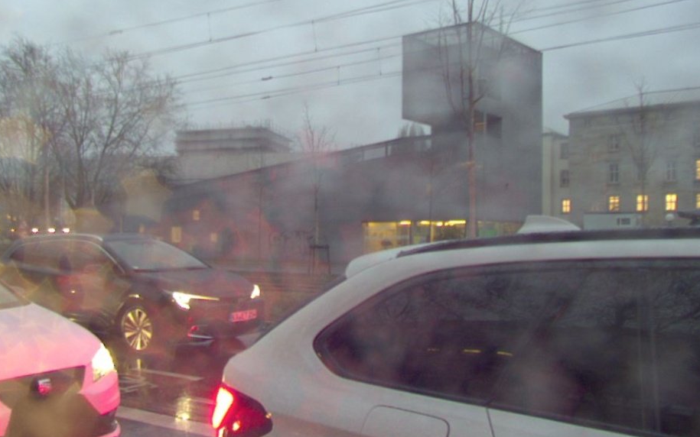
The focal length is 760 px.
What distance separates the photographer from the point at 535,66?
50.5 m

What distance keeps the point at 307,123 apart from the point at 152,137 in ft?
182

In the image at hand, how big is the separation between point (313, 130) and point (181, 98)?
5346cm

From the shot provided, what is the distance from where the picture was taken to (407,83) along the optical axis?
46015 mm

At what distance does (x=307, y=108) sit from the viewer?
2616 cm

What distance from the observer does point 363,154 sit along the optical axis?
4762 cm

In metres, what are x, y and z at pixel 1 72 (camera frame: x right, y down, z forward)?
(-35.47, -14.48, 73.93)

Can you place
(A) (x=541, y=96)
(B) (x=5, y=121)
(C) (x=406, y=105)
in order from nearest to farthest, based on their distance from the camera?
(C) (x=406, y=105) → (A) (x=541, y=96) → (B) (x=5, y=121)

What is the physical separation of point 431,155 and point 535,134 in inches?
354

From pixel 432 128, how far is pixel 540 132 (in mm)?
7244

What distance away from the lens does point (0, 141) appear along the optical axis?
2457 inches

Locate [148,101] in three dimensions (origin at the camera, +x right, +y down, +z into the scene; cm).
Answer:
(-2103, -1184, 7754)

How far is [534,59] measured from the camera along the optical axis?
50.3 m

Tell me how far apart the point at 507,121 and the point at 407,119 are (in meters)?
6.05

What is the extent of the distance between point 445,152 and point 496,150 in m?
3.27

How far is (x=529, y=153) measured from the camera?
49522mm

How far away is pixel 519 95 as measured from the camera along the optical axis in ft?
159

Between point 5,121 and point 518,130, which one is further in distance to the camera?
point 5,121

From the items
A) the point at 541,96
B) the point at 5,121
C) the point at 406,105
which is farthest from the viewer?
the point at 5,121

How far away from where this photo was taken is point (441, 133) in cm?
4863

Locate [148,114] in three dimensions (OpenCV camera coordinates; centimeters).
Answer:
(-2017, -1018, 7434)
